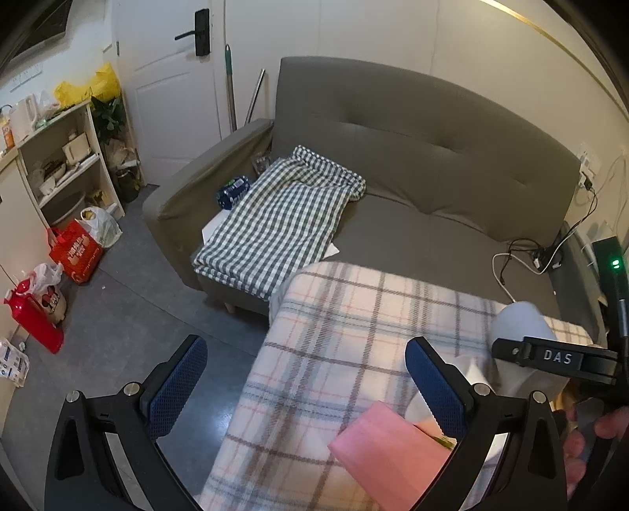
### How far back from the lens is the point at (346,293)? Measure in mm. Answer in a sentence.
The point at (346,293) sits about 254 mm away.

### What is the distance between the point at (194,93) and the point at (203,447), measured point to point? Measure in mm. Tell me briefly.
Straight line: 1411 mm.

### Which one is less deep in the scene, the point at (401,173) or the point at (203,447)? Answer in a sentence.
Pretty sure it's the point at (203,447).

